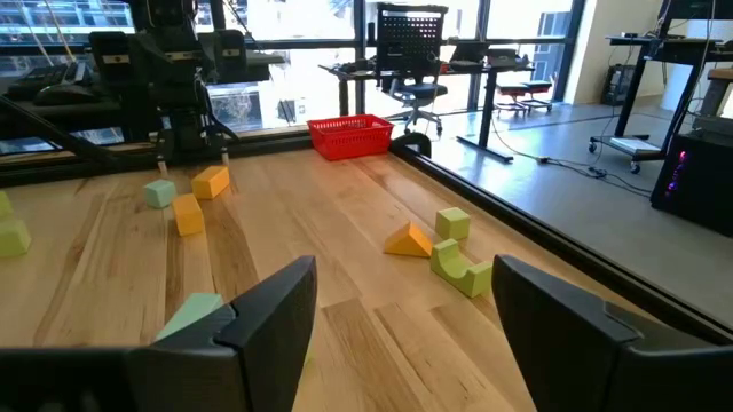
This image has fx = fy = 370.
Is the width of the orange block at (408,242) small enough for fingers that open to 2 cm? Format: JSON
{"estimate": false}
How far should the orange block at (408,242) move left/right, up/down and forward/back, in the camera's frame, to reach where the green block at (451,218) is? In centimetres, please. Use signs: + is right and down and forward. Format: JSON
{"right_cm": 6, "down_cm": -3, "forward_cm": 3}
